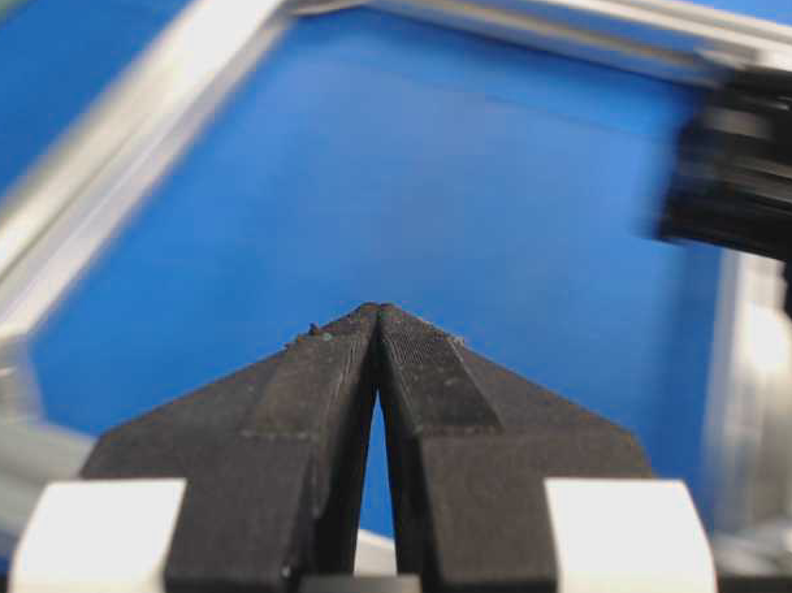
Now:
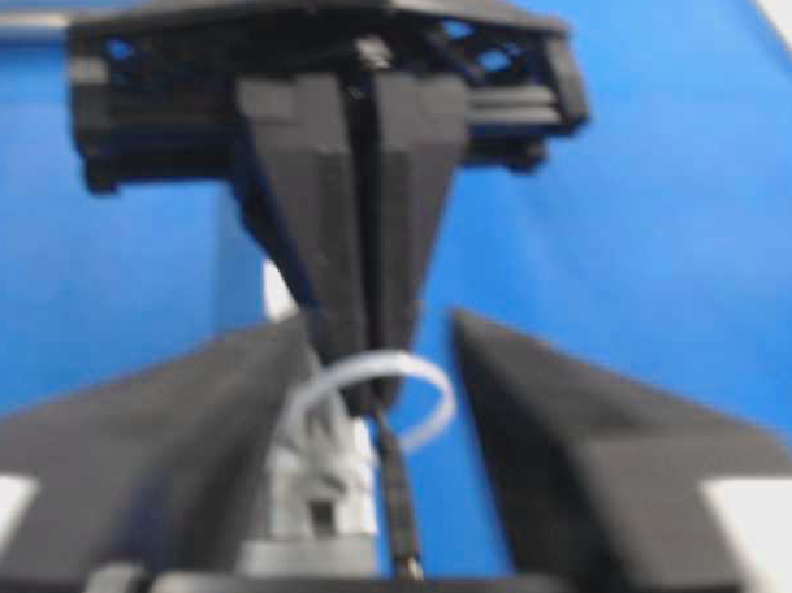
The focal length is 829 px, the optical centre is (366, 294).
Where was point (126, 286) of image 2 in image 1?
[578, 315]
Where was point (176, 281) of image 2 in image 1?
[627, 324]
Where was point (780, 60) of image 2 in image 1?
out of view
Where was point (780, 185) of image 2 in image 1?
out of view
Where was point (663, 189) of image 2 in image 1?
out of view
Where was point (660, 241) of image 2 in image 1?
out of view
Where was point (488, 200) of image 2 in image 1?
out of view
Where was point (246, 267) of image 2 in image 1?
[700, 331]
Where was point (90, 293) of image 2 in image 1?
[542, 311]
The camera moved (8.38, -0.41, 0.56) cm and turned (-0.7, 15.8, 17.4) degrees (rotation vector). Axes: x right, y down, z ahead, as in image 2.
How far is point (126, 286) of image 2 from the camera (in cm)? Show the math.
Same point in image 1: (578, 315)
Lens distortion: small
Corrected for the turn = (578, 315) rotated by (0.7, -15.8, -17.4) degrees = (344, 276)
Parallax in x = 344 - 126 = 218 px
Pixels from centre = 344 - 366 = -22 px
Depth = (focal length * move right - pixels from centre * move ahead) / parallax = (829 * 8.38 - (-22) * 0.56) / 218 = (6947.02 - (-12.32)) / 218 = 6959.34 / 218 = 31.9 cm
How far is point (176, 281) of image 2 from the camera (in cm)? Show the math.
Same point in image 1: (627, 324)
Lens distortion: small
Corrected for the turn = (627, 324) rotated by (0.7, -15.8, -17.4) degrees = (389, 271)
Parallax in x = 389 - 176 = 213 px
Pixels from centre = 389 - 366 = 23 px
Depth = (focal length * move right - pixels from centre * move ahead) / parallax = (829 * 8.38 - 23 * 0.56) / 213 = (6947.02 - 12.88) / 213 = 6934.14 / 213 = 32.6 cm
